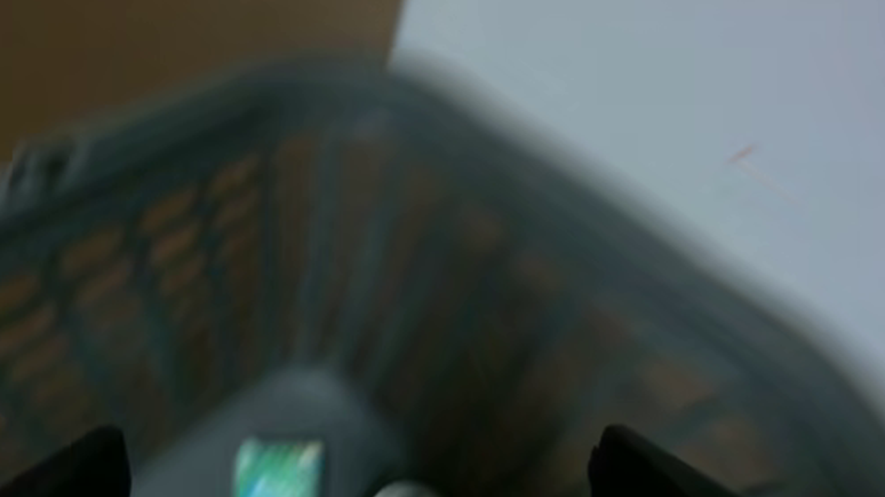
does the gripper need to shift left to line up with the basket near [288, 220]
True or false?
True
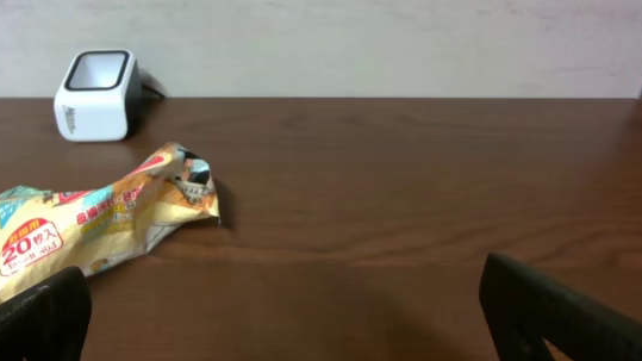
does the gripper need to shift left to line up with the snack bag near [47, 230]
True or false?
True
